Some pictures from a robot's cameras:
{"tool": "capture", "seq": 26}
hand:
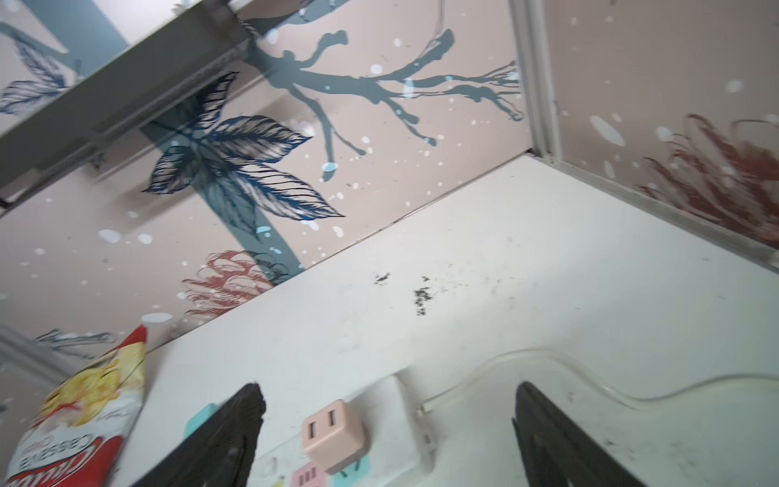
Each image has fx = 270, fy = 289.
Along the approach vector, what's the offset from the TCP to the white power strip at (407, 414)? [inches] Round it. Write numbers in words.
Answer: three inches
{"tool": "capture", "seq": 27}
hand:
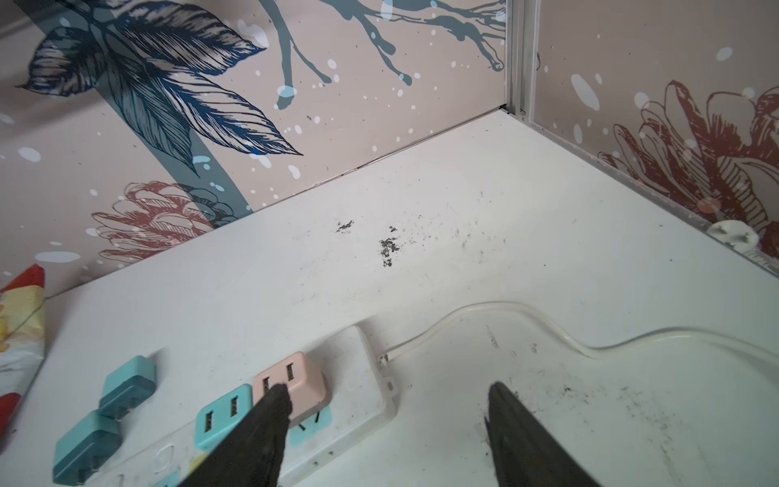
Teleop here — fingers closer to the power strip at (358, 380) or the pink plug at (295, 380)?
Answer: the pink plug
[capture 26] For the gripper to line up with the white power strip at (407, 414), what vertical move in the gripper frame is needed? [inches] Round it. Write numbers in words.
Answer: down: six inches
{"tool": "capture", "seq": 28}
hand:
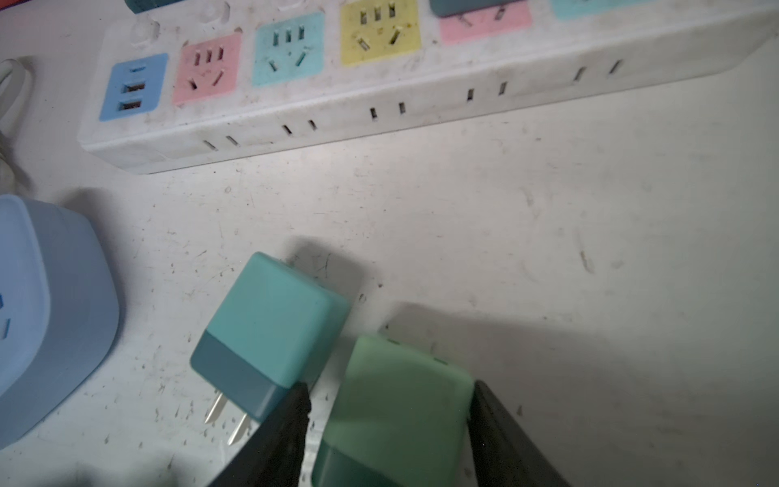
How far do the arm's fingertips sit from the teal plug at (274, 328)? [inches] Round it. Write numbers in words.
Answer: two inches
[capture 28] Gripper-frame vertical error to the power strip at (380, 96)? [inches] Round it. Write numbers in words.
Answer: up: three inches
